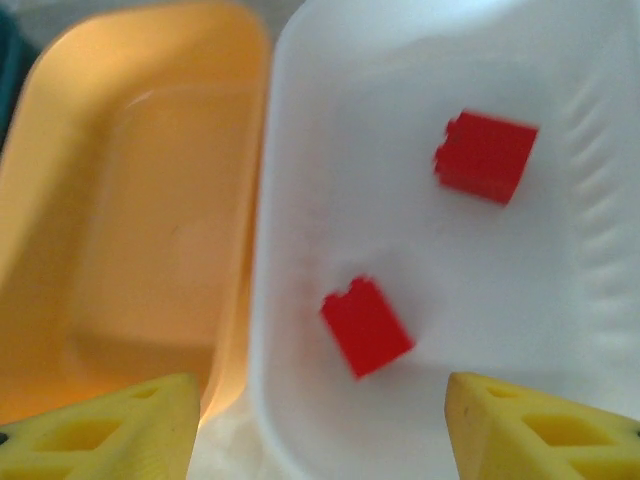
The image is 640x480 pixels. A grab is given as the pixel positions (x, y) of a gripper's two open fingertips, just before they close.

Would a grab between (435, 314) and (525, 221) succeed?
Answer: No

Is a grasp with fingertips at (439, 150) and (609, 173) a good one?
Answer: No

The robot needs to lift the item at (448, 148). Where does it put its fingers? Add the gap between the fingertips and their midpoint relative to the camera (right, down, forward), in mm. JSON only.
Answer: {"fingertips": [[411, 138], [557, 182]], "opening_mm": 80, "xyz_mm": [88, -47, 215]}

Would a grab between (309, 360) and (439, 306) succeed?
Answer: No

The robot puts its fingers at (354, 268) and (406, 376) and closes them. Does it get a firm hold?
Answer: Yes

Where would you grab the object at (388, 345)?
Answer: [[362, 264], [385, 393]]

